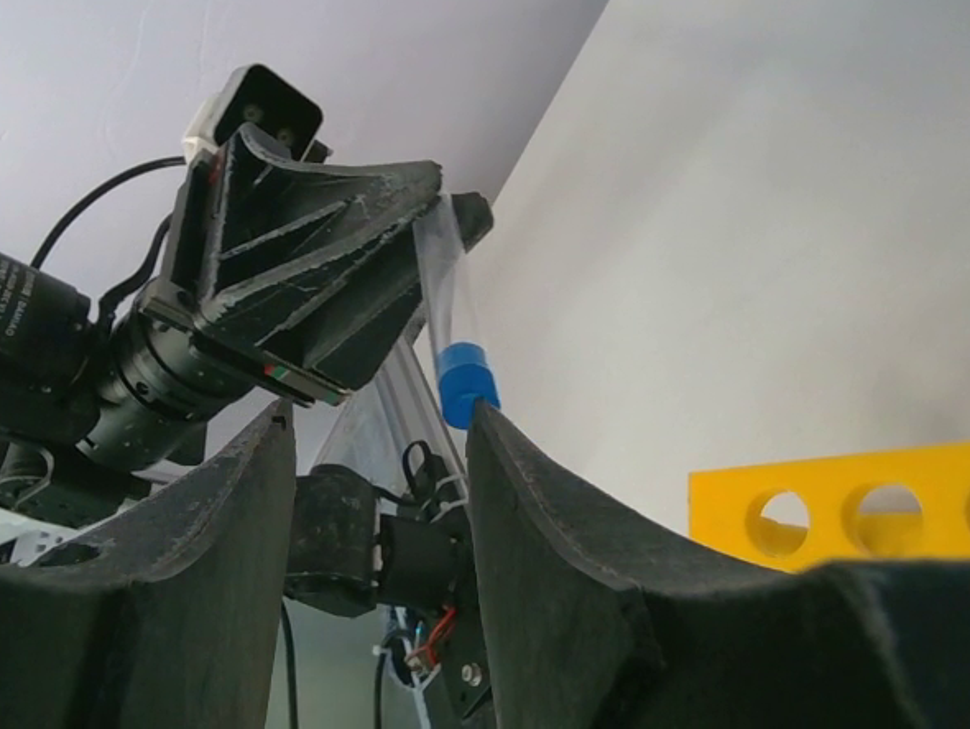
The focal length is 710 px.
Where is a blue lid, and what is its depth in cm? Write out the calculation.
Position in the image: (467, 384)
Edges: (440, 388), (494, 381)
Span in the image = √((494 - 440)² + (388 - 381)²) = 54 px
Physical span ≈ 1.1 cm
Distance from the camera = focal length × physical span / span in the image = 710 × 1.1 / 54 = 14.5 cm
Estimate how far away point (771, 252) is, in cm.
36.3
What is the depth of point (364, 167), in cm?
21.4
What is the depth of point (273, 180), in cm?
24.6
